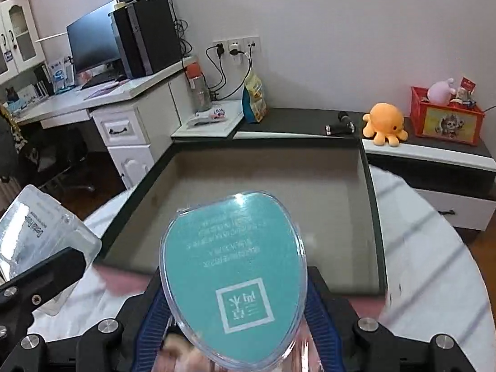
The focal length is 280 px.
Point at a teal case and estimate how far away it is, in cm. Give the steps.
Location: (231, 257)
Opposite edges: (170, 306), (306, 265)
Size in the image = sqrt((306 - 170)^2 + (306 - 265)^2) = 142 px
Physical size: about 4.8 cm
Distance = focal length * physical size / size in the image = 280 * 4.8 / 142 = 9.5 cm
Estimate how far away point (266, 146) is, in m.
0.384
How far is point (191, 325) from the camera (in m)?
0.082
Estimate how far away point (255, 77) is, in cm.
125.7
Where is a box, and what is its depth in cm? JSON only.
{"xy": [445, 122], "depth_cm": 88.0}
